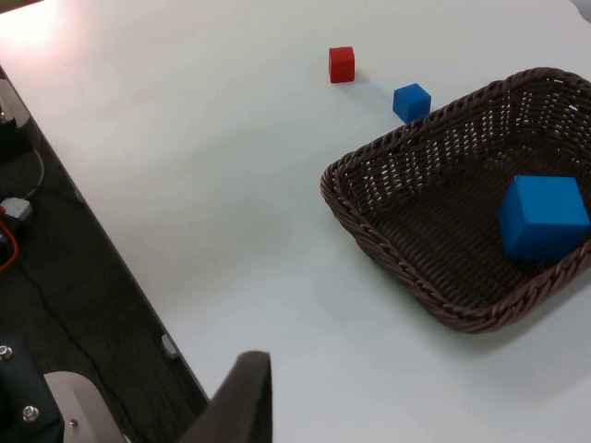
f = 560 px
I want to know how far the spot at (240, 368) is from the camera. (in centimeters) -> ~10.6 cm
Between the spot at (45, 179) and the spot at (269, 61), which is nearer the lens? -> the spot at (269, 61)
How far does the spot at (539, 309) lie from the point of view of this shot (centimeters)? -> ~45.2 cm
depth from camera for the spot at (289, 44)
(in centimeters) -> ~74.1 cm
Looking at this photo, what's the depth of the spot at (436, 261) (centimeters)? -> ~47.7 cm
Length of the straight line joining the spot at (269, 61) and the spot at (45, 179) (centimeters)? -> ~128.7 cm
